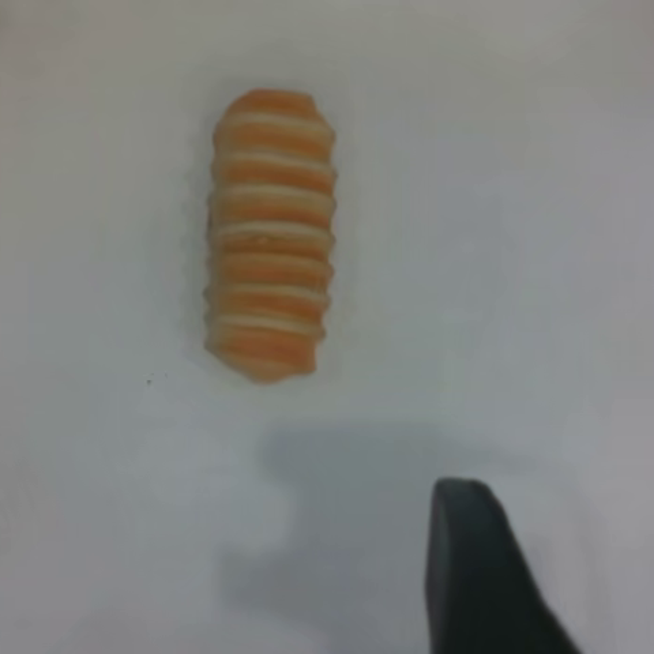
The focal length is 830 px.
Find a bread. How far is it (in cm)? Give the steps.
Pixel: (273, 205)
Edges: (265, 382), (277, 90)
Size in the image = sqrt((277 - 265)^2 + (382 - 90)^2) = 292 px
True size: about 14.6 cm
Depth = focal length * true size / size in the image = 830 * 14.6 / 292 = 41.5 cm
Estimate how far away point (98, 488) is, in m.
0.412
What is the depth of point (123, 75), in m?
0.444
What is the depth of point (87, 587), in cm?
40.5
